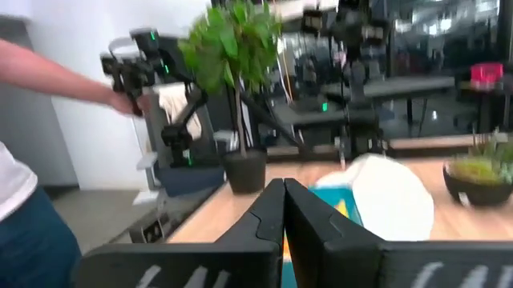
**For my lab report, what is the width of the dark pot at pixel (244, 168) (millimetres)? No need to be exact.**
93

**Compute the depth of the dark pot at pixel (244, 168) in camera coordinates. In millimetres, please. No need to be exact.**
596

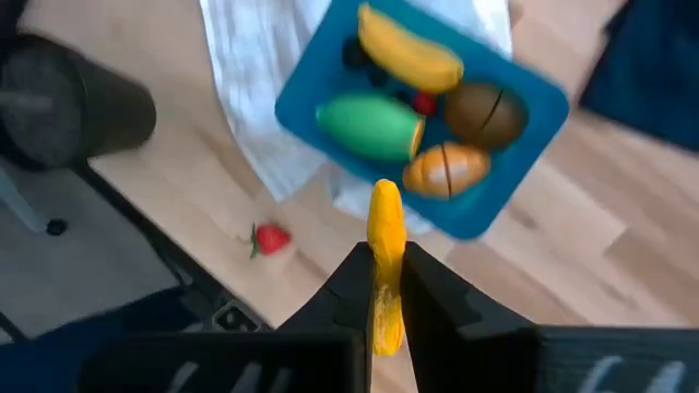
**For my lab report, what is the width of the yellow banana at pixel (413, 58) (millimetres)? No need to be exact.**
34

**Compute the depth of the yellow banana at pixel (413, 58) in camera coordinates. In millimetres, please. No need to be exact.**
281

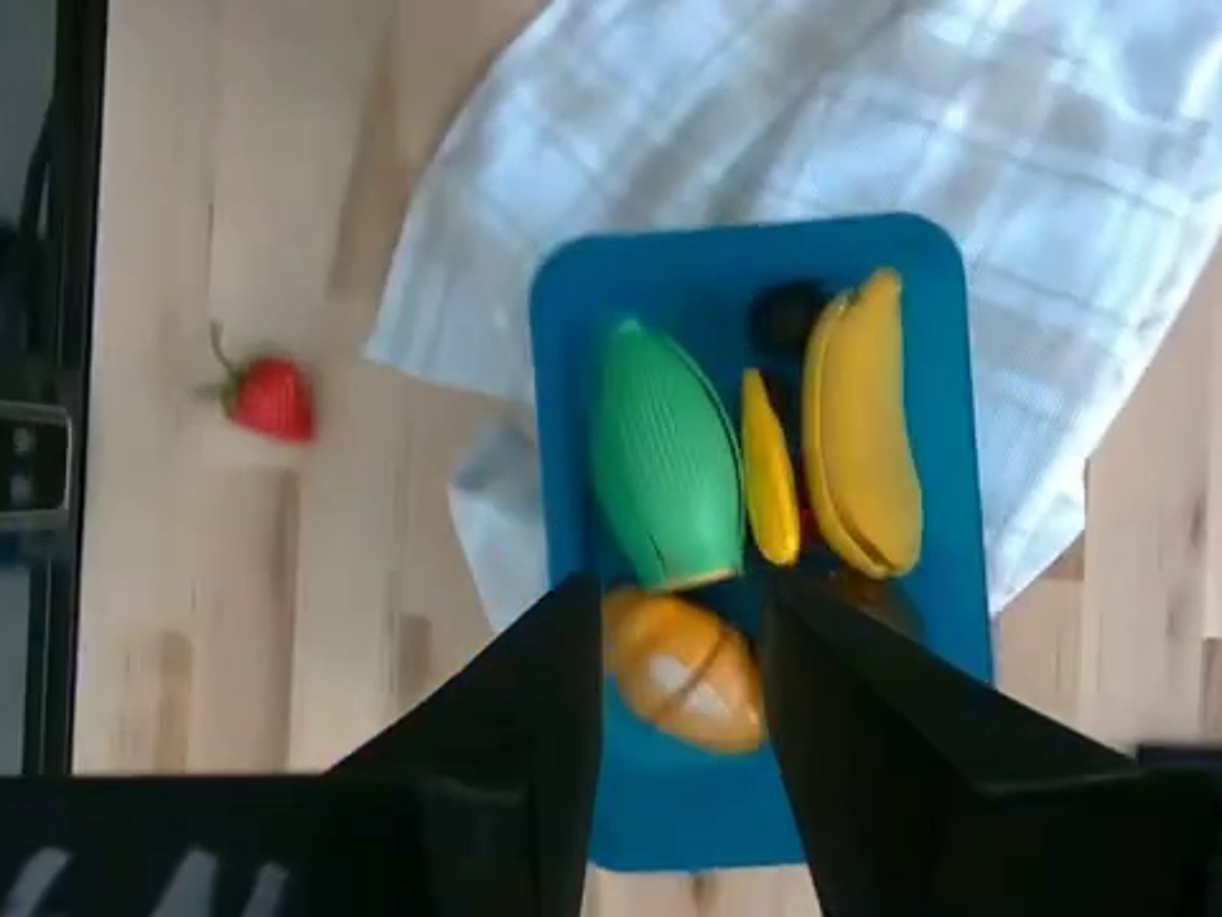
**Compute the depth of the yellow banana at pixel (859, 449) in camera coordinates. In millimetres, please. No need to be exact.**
268

